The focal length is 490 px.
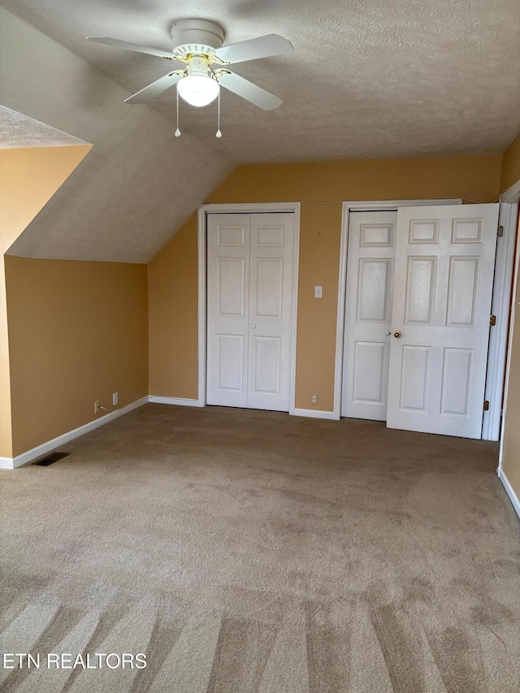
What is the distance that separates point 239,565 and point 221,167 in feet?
11.4

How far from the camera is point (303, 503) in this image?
3.02 m

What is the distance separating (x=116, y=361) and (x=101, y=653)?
10.1 feet

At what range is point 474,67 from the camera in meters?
2.47

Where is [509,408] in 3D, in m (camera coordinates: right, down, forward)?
(1.70, 0.42, 3.35)

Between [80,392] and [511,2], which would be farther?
[80,392]

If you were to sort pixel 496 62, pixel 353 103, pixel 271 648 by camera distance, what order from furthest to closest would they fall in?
pixel 353 103, pixel 496 62, pixel 271 648

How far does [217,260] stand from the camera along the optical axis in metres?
4.98

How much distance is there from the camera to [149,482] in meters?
3.28

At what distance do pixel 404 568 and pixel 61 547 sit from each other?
1711 mm

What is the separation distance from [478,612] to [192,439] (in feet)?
8.50

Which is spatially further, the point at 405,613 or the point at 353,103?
the point at 353,103

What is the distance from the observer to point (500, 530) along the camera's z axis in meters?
2.72

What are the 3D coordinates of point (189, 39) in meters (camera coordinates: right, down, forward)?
(-0.30, -1.33, 2.12)

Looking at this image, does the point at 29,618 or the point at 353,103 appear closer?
the point at 29,618

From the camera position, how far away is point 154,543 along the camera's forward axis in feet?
8.34

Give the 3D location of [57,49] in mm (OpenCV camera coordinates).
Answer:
(-972, -1425, 2350)

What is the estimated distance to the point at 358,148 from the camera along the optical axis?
13.3 ft

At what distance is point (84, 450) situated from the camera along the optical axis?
381cm

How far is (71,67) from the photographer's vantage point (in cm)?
248

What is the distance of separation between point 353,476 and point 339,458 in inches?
13.6

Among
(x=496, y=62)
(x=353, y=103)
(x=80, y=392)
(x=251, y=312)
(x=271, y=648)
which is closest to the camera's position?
(x=271, y=648)

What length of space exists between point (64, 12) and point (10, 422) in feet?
8.19
